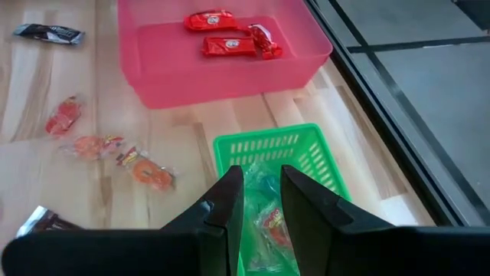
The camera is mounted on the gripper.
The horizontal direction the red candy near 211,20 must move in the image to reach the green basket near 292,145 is right.
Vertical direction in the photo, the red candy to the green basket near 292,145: down.
